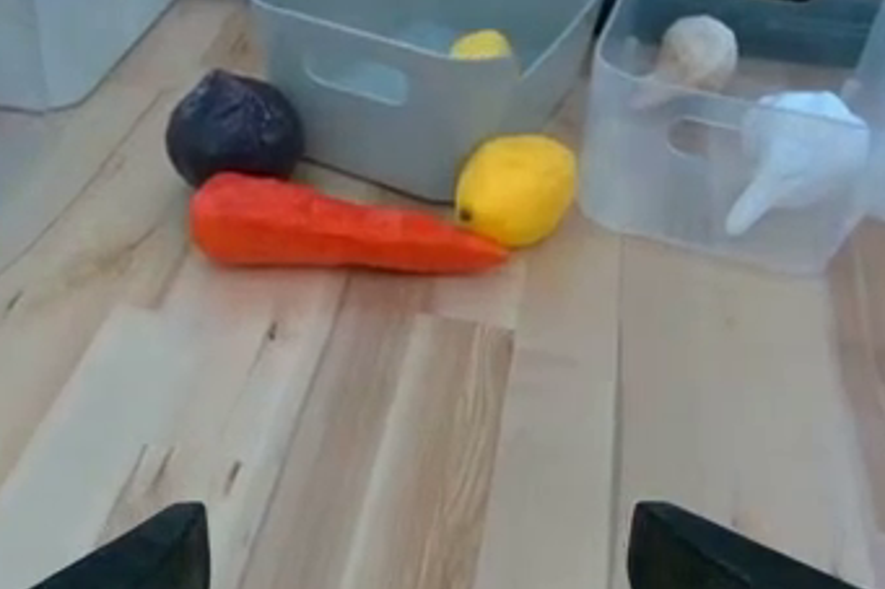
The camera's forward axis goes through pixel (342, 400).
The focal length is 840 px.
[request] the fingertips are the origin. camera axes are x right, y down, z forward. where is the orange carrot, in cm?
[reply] -4.5, -9.8, 26.0
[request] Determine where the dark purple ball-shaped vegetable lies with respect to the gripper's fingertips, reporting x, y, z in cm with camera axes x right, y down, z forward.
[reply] -6.0, -14.4, 27.7
